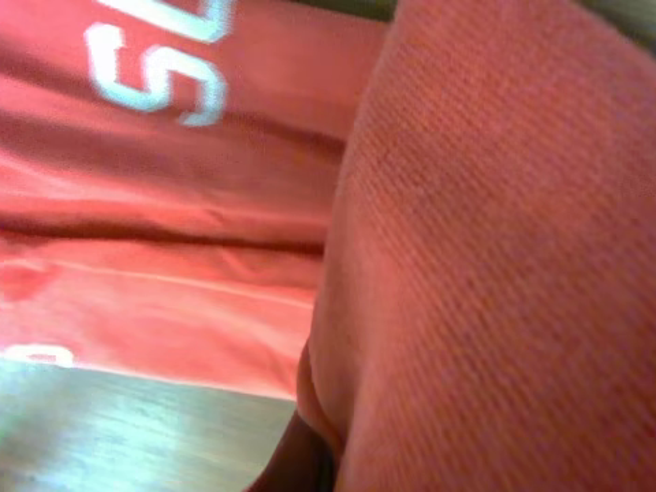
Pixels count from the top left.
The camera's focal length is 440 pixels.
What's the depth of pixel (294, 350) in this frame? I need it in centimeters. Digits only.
22.0
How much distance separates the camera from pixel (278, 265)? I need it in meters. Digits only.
0.202
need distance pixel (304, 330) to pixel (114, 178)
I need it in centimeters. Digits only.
10.7
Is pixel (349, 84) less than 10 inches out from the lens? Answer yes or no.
yes
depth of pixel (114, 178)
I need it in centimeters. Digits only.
19.3
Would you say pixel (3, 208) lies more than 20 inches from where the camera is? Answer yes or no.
no
